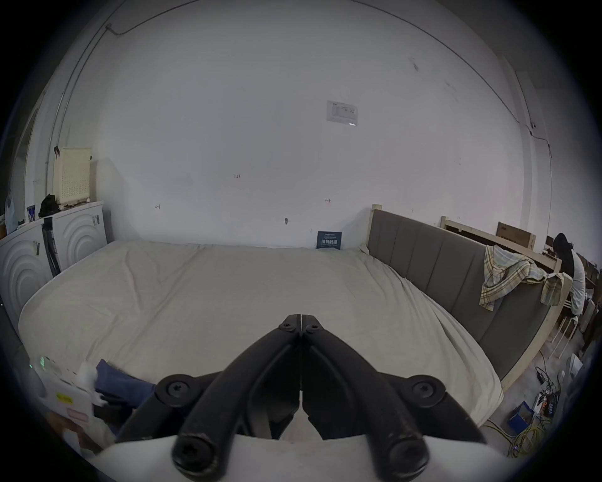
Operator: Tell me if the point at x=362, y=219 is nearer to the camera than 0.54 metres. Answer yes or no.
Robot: no
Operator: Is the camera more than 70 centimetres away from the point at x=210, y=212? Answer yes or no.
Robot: yes
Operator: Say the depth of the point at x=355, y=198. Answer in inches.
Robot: 47.2 inches
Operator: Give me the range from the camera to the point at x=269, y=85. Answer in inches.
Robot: 35.2 inches
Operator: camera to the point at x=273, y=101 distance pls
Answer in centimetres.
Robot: 93.9 centimetres
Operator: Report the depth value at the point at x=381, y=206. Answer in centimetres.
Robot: 115.1 centimetres
